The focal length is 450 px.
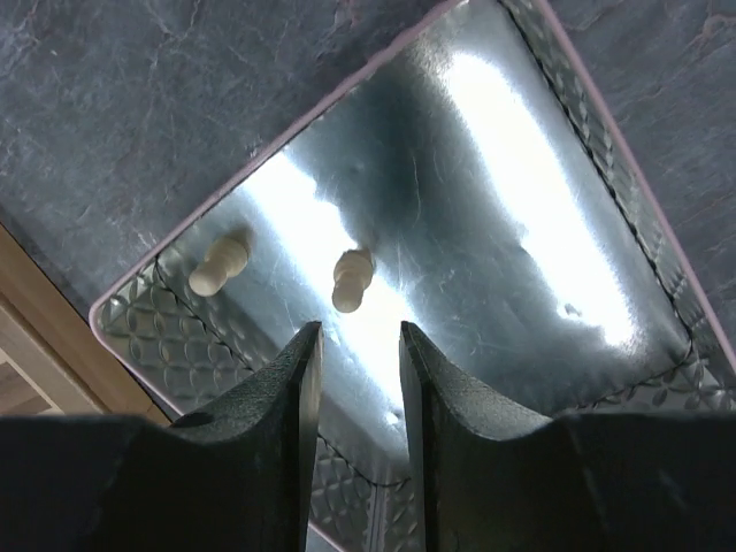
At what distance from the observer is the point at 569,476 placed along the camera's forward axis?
42 millimetres

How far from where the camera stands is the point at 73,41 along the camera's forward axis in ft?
0.524

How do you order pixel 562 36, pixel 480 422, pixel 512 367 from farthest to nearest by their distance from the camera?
pixel 512 367
pixel 562 36
pixel 480 422

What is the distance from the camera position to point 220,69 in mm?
158

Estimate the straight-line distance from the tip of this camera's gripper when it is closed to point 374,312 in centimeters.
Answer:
4.6

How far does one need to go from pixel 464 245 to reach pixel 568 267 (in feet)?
0.136

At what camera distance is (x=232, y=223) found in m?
0.183

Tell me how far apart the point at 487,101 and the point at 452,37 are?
0.023 meters

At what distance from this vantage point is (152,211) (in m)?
0.188

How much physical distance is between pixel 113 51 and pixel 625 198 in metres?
0.185

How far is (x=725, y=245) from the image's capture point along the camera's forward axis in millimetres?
166

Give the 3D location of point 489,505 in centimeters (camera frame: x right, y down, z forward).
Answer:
(1.7, 3.1, 6.0)

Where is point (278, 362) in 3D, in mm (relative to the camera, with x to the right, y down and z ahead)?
(-21, 21, 108)

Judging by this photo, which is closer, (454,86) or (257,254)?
(454,86)

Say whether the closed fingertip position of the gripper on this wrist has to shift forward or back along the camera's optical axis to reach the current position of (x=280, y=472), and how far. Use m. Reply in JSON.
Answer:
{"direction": "back", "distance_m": 0.060}

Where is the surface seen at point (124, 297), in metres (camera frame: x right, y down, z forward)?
(-0.093, 0.008, 0.173)

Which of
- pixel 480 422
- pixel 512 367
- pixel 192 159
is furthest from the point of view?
pixel 512 367

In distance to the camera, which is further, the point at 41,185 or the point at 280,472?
the point at 41,185

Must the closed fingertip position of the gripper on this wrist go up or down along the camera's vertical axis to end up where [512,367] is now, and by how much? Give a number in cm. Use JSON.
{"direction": "down", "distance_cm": 2.2}

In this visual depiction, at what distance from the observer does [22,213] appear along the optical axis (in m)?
0.195

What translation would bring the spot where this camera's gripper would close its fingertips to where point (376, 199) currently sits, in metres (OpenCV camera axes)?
(0.006, -0.047, 0.021)

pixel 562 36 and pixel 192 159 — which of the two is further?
pixel 192 159

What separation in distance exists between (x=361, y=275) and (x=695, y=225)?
4.93 inches

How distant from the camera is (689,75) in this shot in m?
0.143

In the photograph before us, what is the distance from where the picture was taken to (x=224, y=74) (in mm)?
159

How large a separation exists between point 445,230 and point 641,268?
0.249ft

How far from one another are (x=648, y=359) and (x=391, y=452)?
0.128 metres
